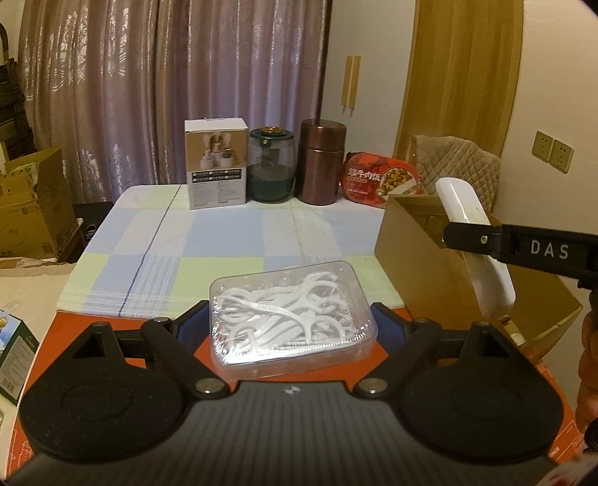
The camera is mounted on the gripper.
[request] Which has the lower depth value, the floss pick case at (288, 318) or the checked tablecloth at (239, 239)?
[reply] The floss pick case
[request] Please tell me the depth of the spot at (66, 225) as seen from the camera.
[reply] 89.7 cm
[request] Can you estimate how far the floss pick case at (288, 318) is from the checked tablecloth at (239, 239)?
[reply] 40.4 cm
[request] Which is the closer of the two, the spot at (162, 93) or the orange mat at (67, 329)?
[reply] The orange mat at (67, 329)
[request] I need to know: is the spot at (197, 240) over 40 cm from the camera?
[reply] Yes
[request] i need the depth for the spot at (91, 92)
[reply] 102.8 cm
[request] Is it more than 60 cm from the camera to the spot at (180, 168)?
[reply] Yes
